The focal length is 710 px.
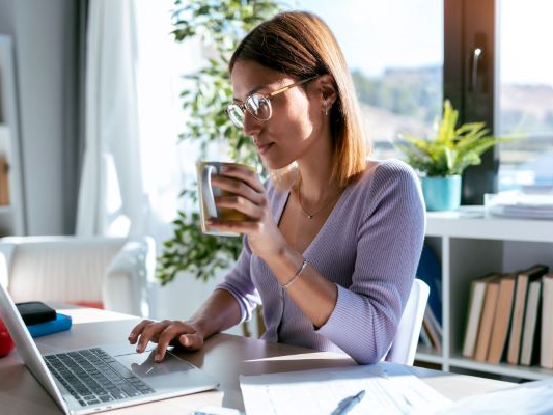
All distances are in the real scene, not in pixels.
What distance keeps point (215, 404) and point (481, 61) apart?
6.84 ft

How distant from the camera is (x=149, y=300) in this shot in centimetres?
325

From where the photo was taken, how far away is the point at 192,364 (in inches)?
49.2

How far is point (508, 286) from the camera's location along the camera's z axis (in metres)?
2.33

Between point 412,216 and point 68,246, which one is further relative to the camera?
point 68,246

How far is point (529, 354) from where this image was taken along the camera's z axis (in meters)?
2.30

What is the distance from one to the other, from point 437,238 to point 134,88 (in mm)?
1645

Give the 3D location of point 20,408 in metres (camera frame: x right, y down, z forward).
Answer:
(-0.38, 0.30, 1.05)

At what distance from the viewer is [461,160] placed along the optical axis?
99.8 inches

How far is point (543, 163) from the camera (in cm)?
266

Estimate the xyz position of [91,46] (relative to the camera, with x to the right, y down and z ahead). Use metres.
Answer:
(-0.92, -0.81, 3.53)

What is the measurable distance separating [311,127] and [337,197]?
17 centimetres

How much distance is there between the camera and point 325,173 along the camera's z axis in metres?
1.62

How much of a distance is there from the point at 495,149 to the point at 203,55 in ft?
4.55

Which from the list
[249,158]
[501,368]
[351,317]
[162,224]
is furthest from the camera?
[162,224]

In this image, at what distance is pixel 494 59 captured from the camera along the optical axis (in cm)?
271

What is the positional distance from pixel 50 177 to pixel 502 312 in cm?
245

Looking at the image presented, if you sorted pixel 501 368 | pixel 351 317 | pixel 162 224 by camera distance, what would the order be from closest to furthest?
pixel 351 317
pixel 501 368
pixel 162 224

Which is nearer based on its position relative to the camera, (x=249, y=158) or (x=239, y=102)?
(x=239, y=102)

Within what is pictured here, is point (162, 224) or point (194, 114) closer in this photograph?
point (194, 114)

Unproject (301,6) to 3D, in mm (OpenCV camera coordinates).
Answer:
(110, -890, 3145)

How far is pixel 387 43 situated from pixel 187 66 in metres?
0.95

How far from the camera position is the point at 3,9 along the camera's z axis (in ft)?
12.0
